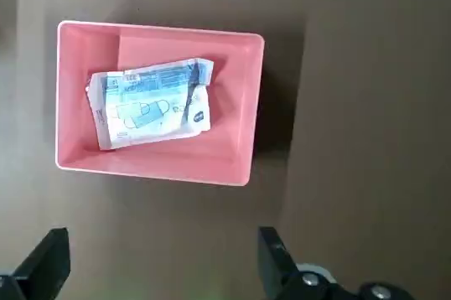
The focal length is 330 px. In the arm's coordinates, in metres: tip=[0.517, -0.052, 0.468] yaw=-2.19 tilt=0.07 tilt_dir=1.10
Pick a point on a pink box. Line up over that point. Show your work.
Pink box: pixel (157, 166)
Where the gripper would land: (195, 117)
Error right in the image ≈ -0.067 m
Error up in the image ≈ -0.082 m
Image right, in the arm's axes = (cos(yaw), sin(yaw)) = (cos(-2.19), sin(-2.19)) = (-0.580, -0.814)
Image up, in the arm's axes = (-sin(yaw), cos(yaw)) = (0.814, -0.580)
Move = error right · image right + error up · image up = -0.067 · (-0.580, -0.814) + (-0.082) · (0.814, -0.580) = (-0.028, 0.102) m
Target = tip + move = (0.517, -0.052) + (-0.028, 0.102) = (0.489, 0.050) m
Distance to move = √((-0.028)² + 0.102²) = 0.106 m
Lined up before the move (within 0.02 m)? 0.106 ≥ 0.02, so no
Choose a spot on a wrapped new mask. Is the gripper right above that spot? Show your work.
Wrapped new mask: pixel (150, 104)
Where the gripper would land: (195, 117)
Error right in the image ≈ -0.081 m
Error up in the image ≈ 0.023 m
Image right, in the arm's axes = (cos(yaw), sin(yaw)) = (cos(-2.19), sin(-2.19)) = (-0.580, -0.814)
Image up, in the arm's axes = (-sin(yaw), cos(yaw)) = (0.814, -0.580)
Move = error right · image right + error up · image up = -0.081 · (-0.580, -0.814) + 0.023 · (0.814, -0.580) = (0.066, 0.053) m
Target = tip + move = (0.517, -0.052) + (0.066, 0.053) = (0.583, 0.001) m
Distance to move = √(0.066² + 0.053²) = 0.085 m
Lined up (within 0.02 m)? 0.085 ≥ 0.02, so no
